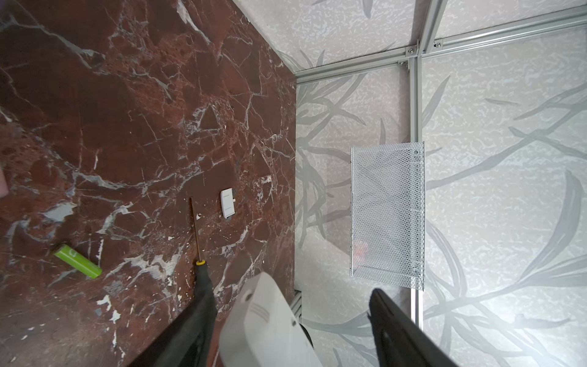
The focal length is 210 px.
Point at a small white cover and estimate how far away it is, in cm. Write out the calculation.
Pixel: (227, 203)
Edges: (226, 189), (229, 216)
Apparent size = √((229 - 226)² + (216 - 189)²) = 27 px
Real size ≈ 5.0 cm
Depth = focal length · real size / apparent size = 210 · 5.0 / 27 = 38.9 cm
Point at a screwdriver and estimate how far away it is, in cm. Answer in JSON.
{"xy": [202, 276], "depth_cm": 32.5}
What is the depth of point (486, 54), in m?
0.55
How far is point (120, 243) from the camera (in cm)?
23.8
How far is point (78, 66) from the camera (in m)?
0.20
